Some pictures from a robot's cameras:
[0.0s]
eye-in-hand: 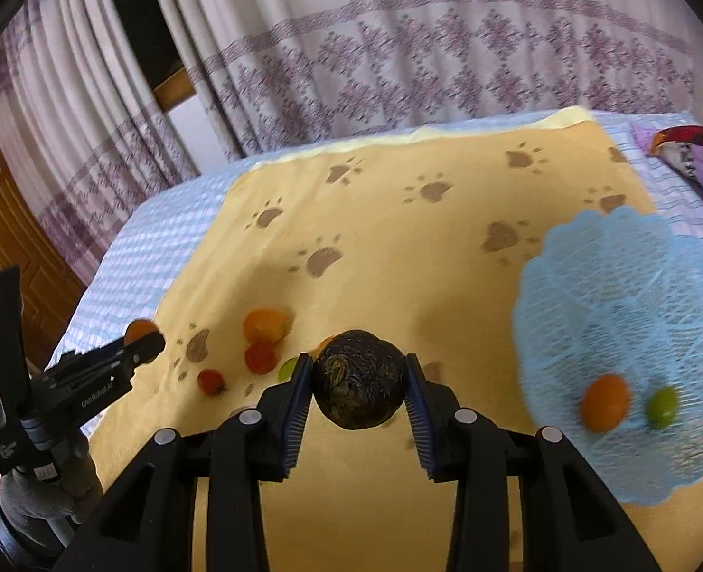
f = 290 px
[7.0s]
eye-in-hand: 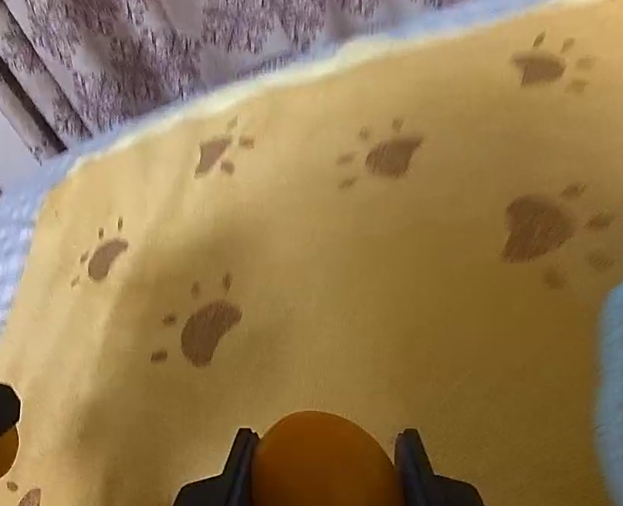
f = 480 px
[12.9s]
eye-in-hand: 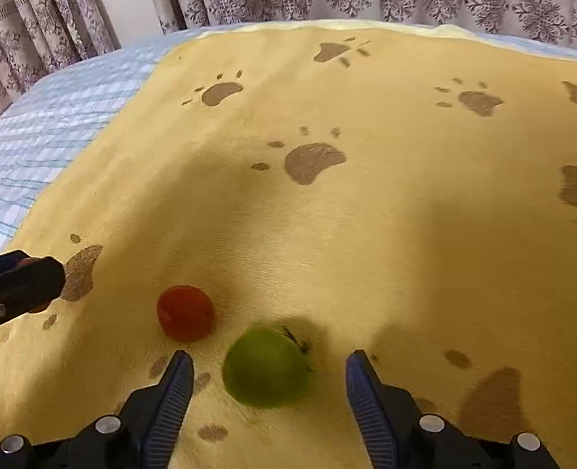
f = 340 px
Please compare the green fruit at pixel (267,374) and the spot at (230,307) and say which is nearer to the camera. The green fruit at pixel (267,374)
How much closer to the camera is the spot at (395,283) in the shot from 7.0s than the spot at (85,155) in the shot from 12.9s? 6.5 centimetres
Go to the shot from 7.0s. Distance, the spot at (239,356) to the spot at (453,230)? 13.2 centimetres
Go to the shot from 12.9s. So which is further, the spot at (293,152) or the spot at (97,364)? The spot at (293,152)
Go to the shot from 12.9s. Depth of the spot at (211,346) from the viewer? 15.3 centimetres
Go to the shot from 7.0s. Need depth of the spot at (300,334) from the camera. 24.1 centimetres
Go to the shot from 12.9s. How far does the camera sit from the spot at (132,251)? 19.9 centimetres
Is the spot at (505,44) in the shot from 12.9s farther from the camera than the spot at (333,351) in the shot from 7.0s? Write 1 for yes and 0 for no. 1
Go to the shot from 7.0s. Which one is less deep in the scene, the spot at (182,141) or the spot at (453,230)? The spot at (453,230)
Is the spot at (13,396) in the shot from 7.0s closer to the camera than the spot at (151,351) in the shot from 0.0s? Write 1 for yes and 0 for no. 1
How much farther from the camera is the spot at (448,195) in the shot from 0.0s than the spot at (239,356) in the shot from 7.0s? 7.4 centimetres
